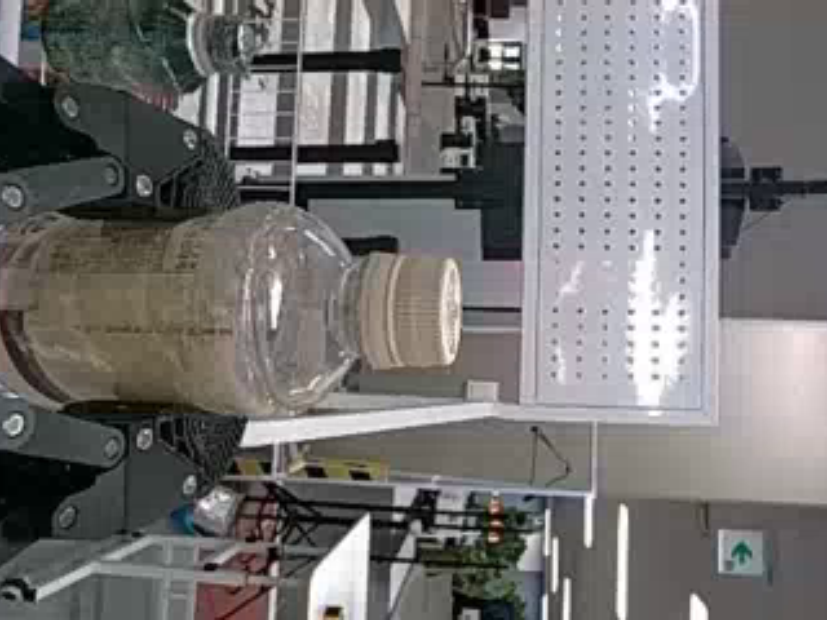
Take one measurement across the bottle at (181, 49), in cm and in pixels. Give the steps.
Physical size ~ 14.0 cm
Opposite edges: (45, 49), (259, 49)
Size in pixels = 259 - 45 = 214 px
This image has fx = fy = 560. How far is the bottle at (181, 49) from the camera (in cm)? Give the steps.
Depth = focal length * physical size / size in pixels = 560 * 14.0 / 214 = 36.6 cm
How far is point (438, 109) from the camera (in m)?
7.397
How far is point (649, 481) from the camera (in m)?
2.084
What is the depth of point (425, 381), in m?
2.206
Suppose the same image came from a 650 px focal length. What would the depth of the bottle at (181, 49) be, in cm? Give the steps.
Depth = focal length * physical size / size in pixels = 650 * 14.0 / 214 = 42.5 cm
